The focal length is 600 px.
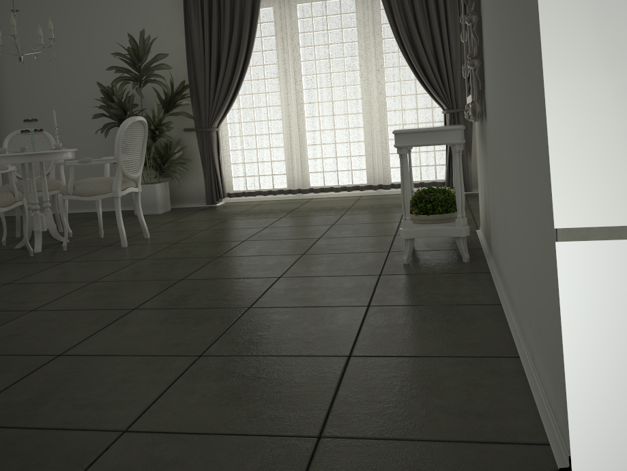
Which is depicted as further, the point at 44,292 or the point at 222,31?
the point at 222,31

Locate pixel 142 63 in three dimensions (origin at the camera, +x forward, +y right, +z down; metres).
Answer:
(6.57, -1.90, -1.90)

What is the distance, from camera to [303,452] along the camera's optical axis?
1636 mm

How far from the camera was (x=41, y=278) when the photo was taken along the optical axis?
4.01 meters

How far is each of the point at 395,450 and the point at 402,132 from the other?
2208 mm

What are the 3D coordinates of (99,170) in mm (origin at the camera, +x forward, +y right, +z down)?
(7667, -2726, -832)

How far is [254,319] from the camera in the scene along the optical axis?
2793 millimetres

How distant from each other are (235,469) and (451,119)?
538 centimetres

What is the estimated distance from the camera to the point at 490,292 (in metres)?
2.93

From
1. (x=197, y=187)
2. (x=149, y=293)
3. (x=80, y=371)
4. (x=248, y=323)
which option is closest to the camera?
(x=80, y=371)

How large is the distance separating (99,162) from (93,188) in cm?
23

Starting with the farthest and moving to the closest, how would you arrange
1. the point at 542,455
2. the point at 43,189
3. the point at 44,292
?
the point at 43,189 > the point at 44,292 > the point at 542,455

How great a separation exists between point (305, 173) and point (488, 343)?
4.94 metres

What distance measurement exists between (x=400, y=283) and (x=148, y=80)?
458cm

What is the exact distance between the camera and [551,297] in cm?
159

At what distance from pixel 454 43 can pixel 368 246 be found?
10.3 ft

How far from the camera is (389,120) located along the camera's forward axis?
681 centimetres

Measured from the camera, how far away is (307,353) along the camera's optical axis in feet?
7.63

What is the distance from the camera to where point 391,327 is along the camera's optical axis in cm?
254

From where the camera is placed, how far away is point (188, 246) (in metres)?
4.76

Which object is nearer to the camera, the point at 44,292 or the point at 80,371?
the point at 80,371

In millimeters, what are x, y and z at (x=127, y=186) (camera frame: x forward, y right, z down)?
(5056, -1565, -416)

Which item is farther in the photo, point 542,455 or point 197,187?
point 197,187
